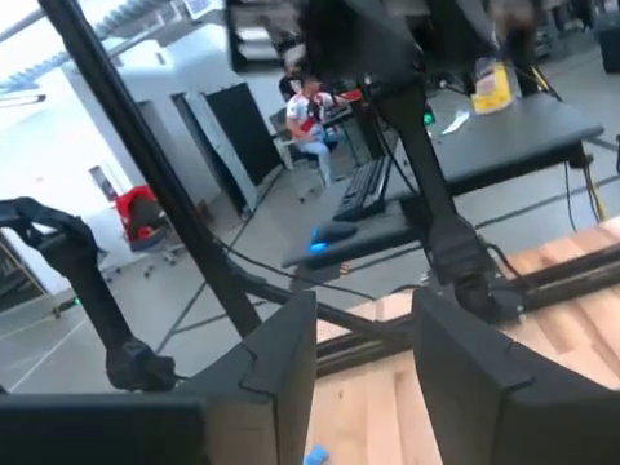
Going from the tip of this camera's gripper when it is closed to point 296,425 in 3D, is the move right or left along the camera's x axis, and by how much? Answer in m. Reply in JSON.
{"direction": "left", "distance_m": 0.017}

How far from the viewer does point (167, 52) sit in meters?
5.51

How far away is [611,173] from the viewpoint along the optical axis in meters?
2.67

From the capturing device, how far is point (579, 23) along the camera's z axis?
18.469 feet

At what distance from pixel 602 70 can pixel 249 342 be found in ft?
20.53

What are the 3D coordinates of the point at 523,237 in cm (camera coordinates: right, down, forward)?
(128.8, 2.8, 245.4)

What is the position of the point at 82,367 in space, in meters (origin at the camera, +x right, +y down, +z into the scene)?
(-1.963, 1.166, 3.651)

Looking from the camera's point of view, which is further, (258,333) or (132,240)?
(132,240)

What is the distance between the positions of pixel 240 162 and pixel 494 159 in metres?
5.36

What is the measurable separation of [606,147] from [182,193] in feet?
11.32

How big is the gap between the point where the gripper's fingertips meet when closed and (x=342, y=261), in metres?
0.97

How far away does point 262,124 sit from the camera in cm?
602.0

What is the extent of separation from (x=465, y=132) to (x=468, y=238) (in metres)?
0.65

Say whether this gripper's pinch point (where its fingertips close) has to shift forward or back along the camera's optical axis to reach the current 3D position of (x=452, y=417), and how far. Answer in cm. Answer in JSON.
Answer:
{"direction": "back", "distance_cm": 3.0}

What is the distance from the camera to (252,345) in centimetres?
7.2

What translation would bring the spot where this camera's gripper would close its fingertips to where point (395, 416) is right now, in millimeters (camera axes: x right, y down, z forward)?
(106, 240, 470)

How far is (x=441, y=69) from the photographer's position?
0.766 ft

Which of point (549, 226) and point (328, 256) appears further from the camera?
point (549, 226)

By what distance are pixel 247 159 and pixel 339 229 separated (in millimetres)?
5152

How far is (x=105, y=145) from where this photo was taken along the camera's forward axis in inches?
209.42

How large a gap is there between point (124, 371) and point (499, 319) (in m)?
0.66

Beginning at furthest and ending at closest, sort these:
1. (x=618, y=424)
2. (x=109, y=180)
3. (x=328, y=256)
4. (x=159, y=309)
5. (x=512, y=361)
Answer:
(x=109, y=180) → (x=159, y=309) → (x=328, y=256) → (x=512, y=361) → (x=618, y=424)

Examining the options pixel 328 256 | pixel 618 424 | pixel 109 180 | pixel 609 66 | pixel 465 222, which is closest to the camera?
pixel 618 424

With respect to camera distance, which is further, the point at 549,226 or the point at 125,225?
the point at 125,225

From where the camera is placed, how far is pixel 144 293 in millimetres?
4862

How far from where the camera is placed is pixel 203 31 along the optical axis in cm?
557.1

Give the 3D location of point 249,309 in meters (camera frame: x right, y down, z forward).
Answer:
(-0.098, 0.127, 0.691)
